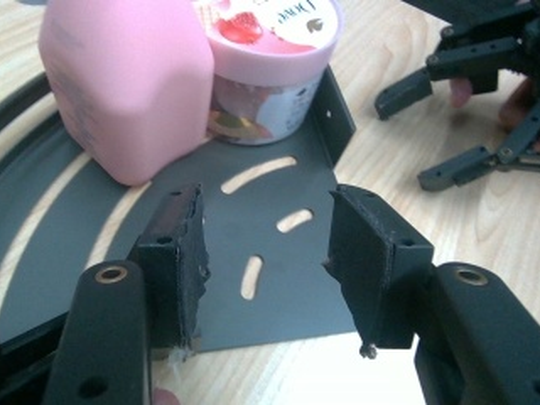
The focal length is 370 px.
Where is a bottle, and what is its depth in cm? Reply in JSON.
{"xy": [125, 83], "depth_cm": 15.2}
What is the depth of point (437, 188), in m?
0.24
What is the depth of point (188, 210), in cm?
9.2
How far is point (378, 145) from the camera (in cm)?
26.2
